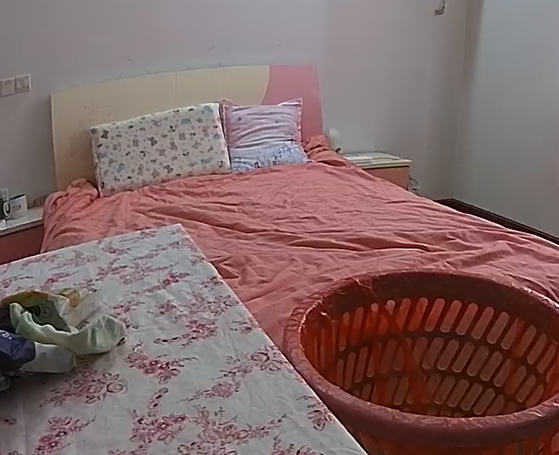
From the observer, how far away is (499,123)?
3.030 metres

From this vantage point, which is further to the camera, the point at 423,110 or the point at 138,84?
the point at 423,110

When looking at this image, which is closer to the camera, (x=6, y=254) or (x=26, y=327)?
(x=26, y=327)

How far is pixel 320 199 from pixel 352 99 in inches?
53.01

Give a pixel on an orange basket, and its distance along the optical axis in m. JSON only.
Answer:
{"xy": [445, 377], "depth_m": 0.551}

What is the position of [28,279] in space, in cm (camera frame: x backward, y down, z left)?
(-60.6, 4.8, 33.9)

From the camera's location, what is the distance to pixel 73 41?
2.388 meters

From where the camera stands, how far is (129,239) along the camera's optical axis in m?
0.714

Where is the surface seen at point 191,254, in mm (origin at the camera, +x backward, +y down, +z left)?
(-620, 30, 111)

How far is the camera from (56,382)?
1.202ft

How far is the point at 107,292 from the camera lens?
53.2 cm

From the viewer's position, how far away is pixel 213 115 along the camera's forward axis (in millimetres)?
2559

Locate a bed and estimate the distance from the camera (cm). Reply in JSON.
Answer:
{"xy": [330, 231], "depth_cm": 156.6}

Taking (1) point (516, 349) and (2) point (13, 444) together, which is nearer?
(2) point (13, 444)

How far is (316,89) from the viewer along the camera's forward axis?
2.886 meters

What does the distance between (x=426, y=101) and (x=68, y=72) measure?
89.79 inches

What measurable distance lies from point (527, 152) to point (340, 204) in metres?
1.655

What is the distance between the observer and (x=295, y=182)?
222.4 cm

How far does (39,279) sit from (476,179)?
316.5cm
